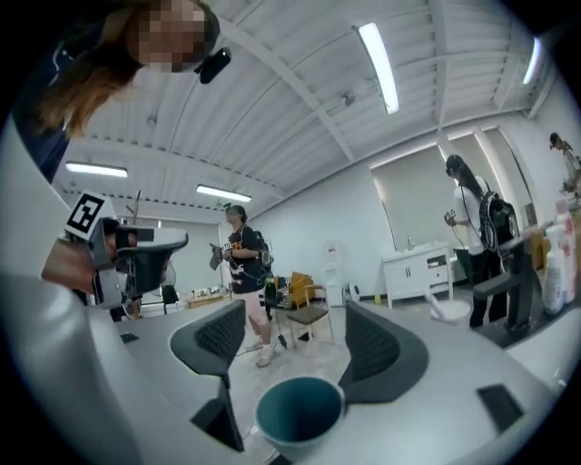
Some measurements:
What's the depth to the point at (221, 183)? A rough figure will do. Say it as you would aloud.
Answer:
three hundred thirteen centimetres
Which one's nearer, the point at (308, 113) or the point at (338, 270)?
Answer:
the point at (308, 113)
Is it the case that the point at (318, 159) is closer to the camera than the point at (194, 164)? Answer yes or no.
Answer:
no
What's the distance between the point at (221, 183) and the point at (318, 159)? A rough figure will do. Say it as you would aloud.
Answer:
two hundred forty-three centimetres
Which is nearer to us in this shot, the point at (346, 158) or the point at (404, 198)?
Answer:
the point at (404, 198)
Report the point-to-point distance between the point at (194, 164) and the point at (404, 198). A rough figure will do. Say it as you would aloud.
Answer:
four hundred twenty-four centimetres
